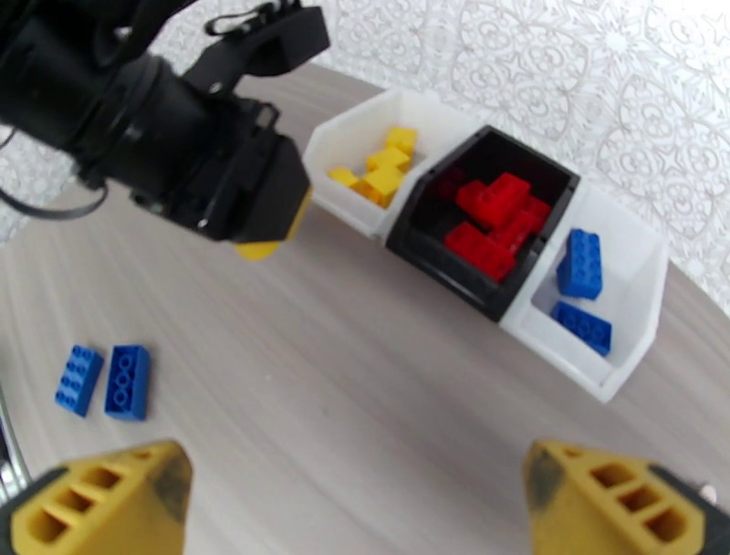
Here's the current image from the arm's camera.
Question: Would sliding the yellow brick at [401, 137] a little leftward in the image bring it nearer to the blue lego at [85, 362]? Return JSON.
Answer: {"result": "yes"}

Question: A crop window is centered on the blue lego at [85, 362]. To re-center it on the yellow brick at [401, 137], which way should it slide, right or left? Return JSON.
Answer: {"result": "right"}

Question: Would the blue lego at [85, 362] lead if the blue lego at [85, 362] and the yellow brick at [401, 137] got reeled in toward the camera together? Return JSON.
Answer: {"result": "yes"}

